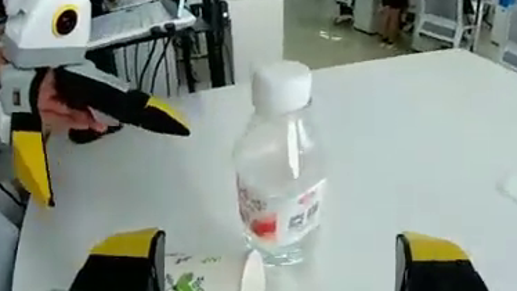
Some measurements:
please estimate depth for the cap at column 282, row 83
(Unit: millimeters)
Approximately 145 millimeters.
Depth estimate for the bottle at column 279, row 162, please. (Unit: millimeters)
160 millimeters or so.
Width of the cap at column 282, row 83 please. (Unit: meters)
Around 0.030 meters, I'd say.
